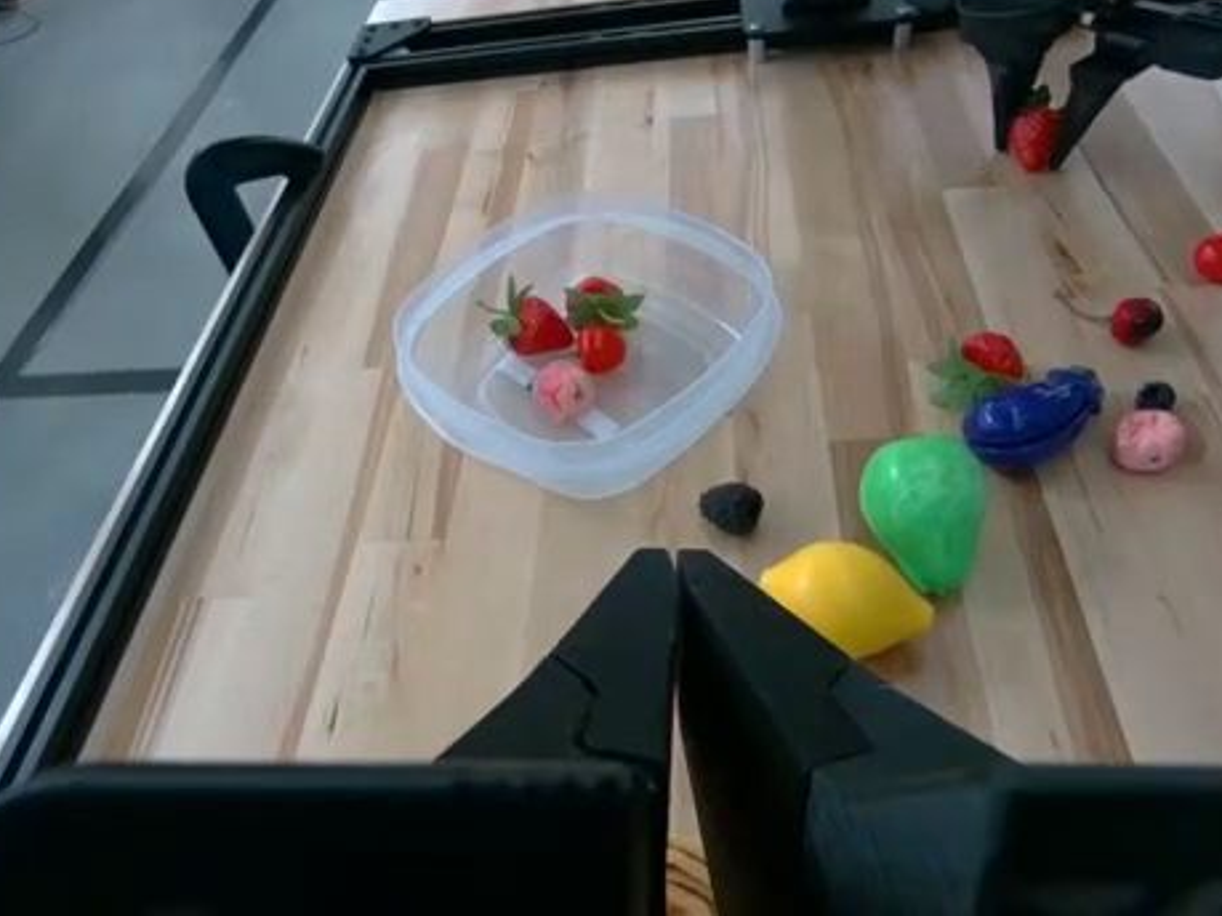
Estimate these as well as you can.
The strawberry at x=1036, y=126: which way does the black berry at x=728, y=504 have to move to get there, right or left?
Options: right | left
Answer: right
To put the strawberry at x=1036, y=126 at the green fruit at x=925, y=480, which way in the frame must it move? Answer with up or down.
Options: up | down
Answer: down
The green fruit at x=925, y=480 is the destination. Which way should the black berry be pushed: left or right?
Options: left | right
Answer: right
In the robot's view, is the green fruit at x=925, y=480 narrower than 6.2 centimeters?
Options: No | Yes
Answer: Yes
